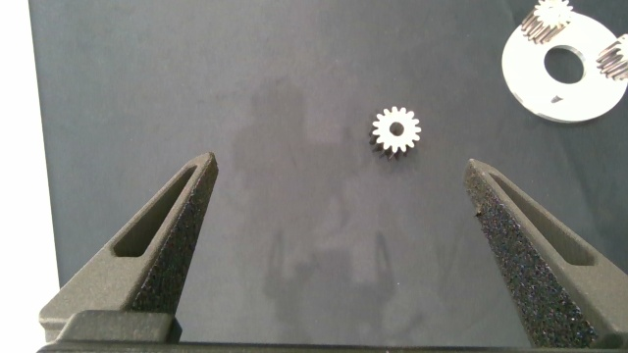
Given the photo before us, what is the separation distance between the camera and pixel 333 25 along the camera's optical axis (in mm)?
394

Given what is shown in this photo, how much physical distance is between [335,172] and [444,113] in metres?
0.15

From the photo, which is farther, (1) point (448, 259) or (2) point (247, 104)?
(2) point (247, 104)

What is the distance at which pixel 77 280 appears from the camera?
70 mm

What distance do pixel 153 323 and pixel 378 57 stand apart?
0.38 metres

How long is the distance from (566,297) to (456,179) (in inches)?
11.81

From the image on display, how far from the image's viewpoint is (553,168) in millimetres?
356

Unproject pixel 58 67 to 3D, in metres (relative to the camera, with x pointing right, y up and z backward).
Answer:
(-0.316, 0.135, -0.390)

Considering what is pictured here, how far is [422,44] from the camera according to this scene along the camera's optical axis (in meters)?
0.39

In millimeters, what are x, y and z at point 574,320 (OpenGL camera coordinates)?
(59, -32, -71)

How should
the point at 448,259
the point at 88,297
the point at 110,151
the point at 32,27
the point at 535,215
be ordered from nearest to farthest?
the point at 88,297 < the point at 535,215 < the point at 448,259 < the point at 110,151 < the point at 32,27

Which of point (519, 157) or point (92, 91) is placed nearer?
point (519, 157)

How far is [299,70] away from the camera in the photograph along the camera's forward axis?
38.4cm

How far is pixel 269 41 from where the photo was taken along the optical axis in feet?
1.28

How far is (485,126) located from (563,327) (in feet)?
1.11

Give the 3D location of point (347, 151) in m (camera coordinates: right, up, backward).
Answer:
(0.039, 0.028, -0.363)

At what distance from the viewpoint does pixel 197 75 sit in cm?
38.4

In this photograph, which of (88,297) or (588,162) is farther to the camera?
(588,162)

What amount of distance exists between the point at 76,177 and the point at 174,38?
0.20 m

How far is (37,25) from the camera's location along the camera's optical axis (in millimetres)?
402

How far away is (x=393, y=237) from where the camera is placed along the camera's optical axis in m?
0.34

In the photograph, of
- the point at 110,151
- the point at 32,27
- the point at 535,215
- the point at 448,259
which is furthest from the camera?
the point at 32,27

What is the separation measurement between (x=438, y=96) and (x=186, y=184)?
13.52 inches
